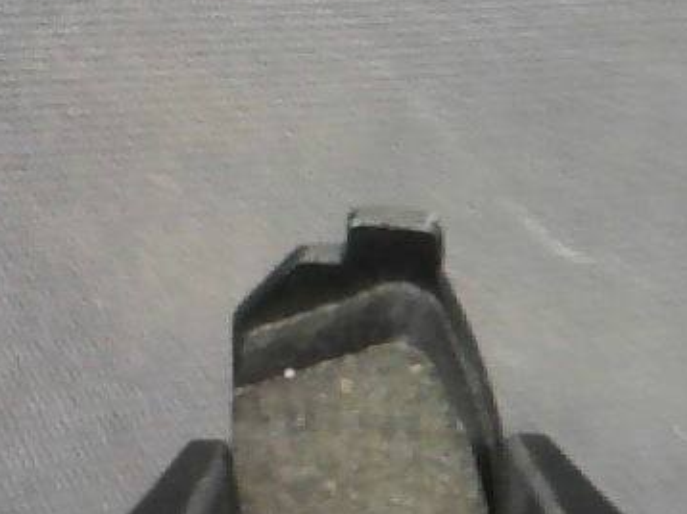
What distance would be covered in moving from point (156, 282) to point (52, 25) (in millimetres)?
60

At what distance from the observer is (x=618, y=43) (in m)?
0.23

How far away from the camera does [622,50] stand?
22.6cm

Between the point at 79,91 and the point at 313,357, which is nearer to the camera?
the point at 313,357

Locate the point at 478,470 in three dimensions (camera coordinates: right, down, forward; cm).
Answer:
(1.6, 2.5, 11.0)

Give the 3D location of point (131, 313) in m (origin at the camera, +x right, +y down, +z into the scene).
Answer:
(-0.043, 0.012, 0.193)

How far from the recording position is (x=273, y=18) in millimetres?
212

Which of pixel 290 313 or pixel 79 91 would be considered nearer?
pixel 290 313

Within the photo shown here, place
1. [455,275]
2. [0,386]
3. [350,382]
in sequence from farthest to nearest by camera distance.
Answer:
1. [455,275]
2. [0,386]
3. [350,382]

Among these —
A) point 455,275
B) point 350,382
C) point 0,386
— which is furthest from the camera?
point 455,275

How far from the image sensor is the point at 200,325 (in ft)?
0.64

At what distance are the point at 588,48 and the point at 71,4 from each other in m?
0.12

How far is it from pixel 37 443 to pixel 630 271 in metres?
0.13

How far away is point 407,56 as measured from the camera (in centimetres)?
21.6

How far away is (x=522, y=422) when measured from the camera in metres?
0.20

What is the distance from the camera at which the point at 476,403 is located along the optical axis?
0.11 meters

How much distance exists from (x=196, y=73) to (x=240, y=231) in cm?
3.6

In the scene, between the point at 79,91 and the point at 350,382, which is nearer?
the point at 350,382

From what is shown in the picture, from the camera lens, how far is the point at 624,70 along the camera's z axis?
0.23 m

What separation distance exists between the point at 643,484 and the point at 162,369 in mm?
106

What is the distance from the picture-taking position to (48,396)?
0.19 meters

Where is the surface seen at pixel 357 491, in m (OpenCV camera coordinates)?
(0.002, 0.028, 0.110)

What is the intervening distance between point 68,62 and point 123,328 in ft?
0.19
